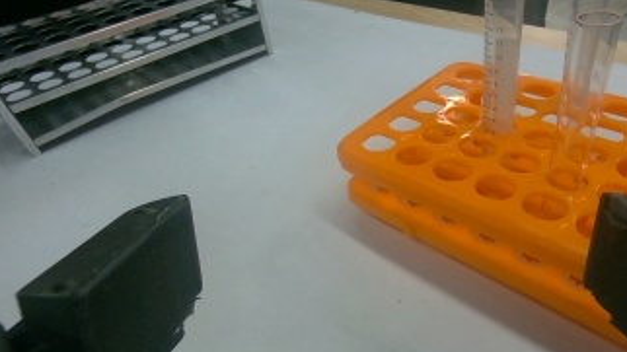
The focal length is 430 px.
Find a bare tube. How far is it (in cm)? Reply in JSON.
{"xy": [503, 12], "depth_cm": 18.1}
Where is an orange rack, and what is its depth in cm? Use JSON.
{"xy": [448, 181], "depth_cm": 19.1}
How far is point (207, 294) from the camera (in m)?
0.221
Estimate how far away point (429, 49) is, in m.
0.422
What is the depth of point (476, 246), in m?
0.193
